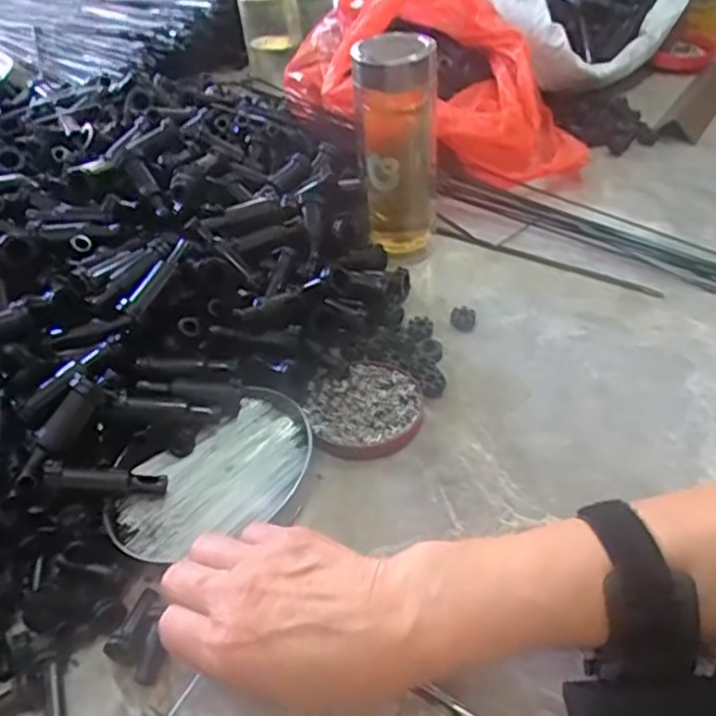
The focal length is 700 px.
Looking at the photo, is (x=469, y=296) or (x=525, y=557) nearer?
(x=525, y=557)

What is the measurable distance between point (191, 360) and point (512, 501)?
221mm

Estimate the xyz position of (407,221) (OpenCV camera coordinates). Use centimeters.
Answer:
(4.4, -12.2, 62.5)

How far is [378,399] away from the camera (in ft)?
1.570

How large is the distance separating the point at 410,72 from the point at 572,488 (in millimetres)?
307

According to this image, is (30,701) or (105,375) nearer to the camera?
(30,701)

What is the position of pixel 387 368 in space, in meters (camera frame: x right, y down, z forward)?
(0.021, 0.007, 0.498)

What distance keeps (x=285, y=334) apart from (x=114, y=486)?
0.145m

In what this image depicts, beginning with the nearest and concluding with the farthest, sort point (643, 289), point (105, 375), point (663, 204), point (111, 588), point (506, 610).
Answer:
point (506, 610)
point (111, 588)
point (105, 375)
point (643, 289)
point (663, 204)

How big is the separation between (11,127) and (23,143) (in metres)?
0.044

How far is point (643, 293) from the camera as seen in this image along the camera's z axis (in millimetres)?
556

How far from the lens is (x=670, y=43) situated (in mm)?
869

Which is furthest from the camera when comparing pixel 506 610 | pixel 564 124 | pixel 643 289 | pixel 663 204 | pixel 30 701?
pixel 564 124

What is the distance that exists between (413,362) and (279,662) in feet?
0.822

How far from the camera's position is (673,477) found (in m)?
0.423

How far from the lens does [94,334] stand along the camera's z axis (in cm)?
45.6

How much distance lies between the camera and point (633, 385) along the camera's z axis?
0.483m

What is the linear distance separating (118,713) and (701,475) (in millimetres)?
349

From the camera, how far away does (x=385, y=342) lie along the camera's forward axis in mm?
514

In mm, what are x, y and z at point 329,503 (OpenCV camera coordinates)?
(-18, 89, 428)

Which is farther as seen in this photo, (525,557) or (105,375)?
(105,375)

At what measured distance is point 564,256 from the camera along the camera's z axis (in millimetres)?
595

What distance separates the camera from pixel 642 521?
30.1 centimetres
